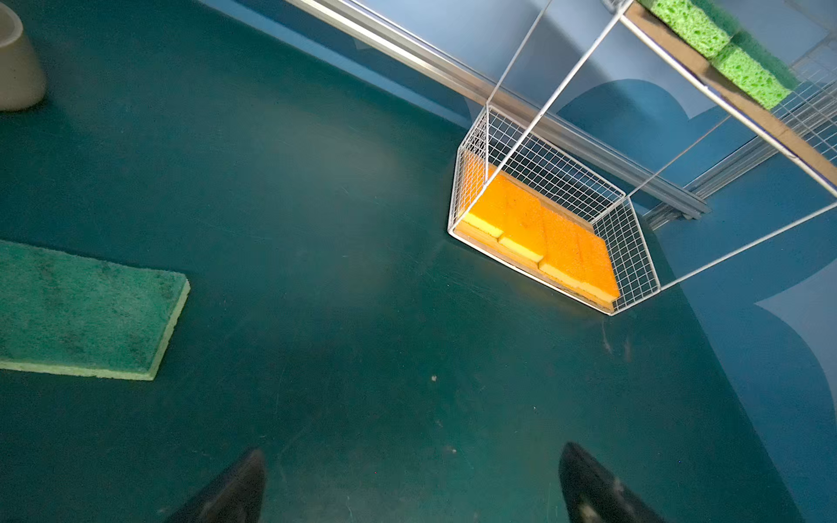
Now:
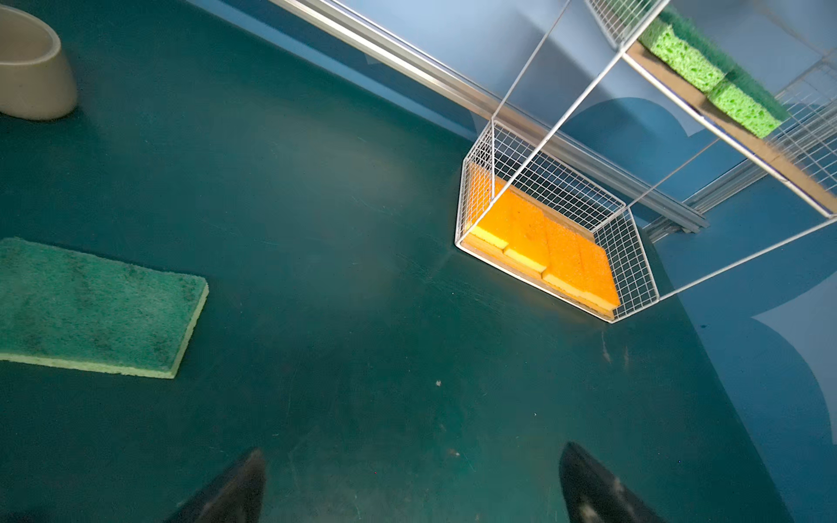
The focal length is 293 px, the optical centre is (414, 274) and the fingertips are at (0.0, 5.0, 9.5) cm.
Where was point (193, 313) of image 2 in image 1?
[173, 311]
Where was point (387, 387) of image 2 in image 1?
[380, 384]
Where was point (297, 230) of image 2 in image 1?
[284, 223]
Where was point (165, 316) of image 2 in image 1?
[142, 314]
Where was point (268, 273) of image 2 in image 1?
[253, 268]
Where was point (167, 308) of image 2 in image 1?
[144, 307]
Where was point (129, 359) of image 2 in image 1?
[103, 361]
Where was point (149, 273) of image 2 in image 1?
[124, 269]
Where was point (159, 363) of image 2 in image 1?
[135, 365]
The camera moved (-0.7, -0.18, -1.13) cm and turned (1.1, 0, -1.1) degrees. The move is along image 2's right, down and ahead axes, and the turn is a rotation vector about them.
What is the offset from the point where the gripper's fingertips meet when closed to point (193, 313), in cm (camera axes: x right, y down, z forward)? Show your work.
In image 1: (173, 311)
Lens distortion: small
Without the rotation = (173, 311) rotated by (-1.1, 0, 1.1) degrees = (172, 312)
Disparity in x = 172 − 193 = -21 px
Pixels from centre = 172 − 414 = -242 px
Depth = (focal length × move right − pixels from centre × move ahead) / disparity = (293 × (-0.7) − (-242) × (-1.13)) / (-21) = (-205.1 − 273.46) / (-21) = -478.56 / (-21) = 22.8 cm
Right of the camera ≈ -17.2 cm
Down from the camera ≈ 2.8 cm
Offset = (right, down, depth) − fingertips = (-17.2, 2.8, 22.8) − (0.0, 5.0, 9.5) = (-17.2, -2.2, 13.3) cm
Would the fingertips close on that exact spot? no
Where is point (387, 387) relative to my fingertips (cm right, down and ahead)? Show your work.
In image 1: (380, 384)
Lens distortion: small
Without the rotation = (380, 384) rotated by (-1.1, 0, 1.1) degrees = (378, 390)
Disparity in x = 378 − 387 = -9 px, too small to triangulate
Estimated depth ≈ 26.4 cm
Right of the camera ≈ -2.4 cm
Down from the camera ≈ 9.5 cm
Offset = (right, down, depth) − fingertips = (-2.4, 9.5, 26.4) − (0.0, 5.0, 9.5) = (-2.4, 4.5, 16.9) cm
Would the fingertips close on that exact spot? no
